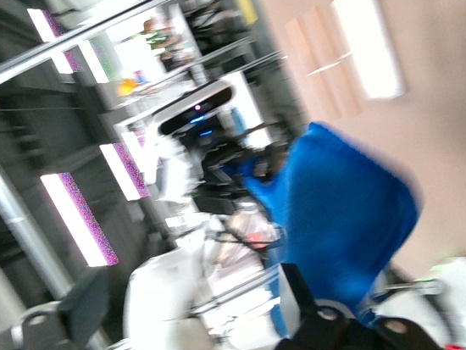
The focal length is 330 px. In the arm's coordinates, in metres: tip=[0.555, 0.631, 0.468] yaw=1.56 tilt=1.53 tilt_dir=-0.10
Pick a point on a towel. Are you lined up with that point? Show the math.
Towel: at (344, 203)
Spot straight below the gripper: right of the image
Offset right in the image ≈ 0.008 m, after correcting for the viewing angle (in raw pixels, the point is left of the landing spot)
Offset up in the image ≈ -0.023 m
Image right, in the arm's axes = (cos(yaw), sin(yaw)) = (cos(1.56), sin(1.56)) = (0.011, 1.000)
Image up, in the arm's axes = (-sin(yaw), cos(yaw)) = (-1.000, 0.011)
Move = offset right × image right + offset up × image up = 0.008 × (0.011, 1.000) + (-0.023) × (-1.000, 0.011) = (0.023, 0.008) m
Target = tip + move = (0.555, 0.631) + (0.023, 0.008) = (0.578, 0.639) m
Length of the move = √(0.023² + 0.008²) = 0.024 m
Lined up (within 0.02 m)? 0.024 ≥ 0.02, so no
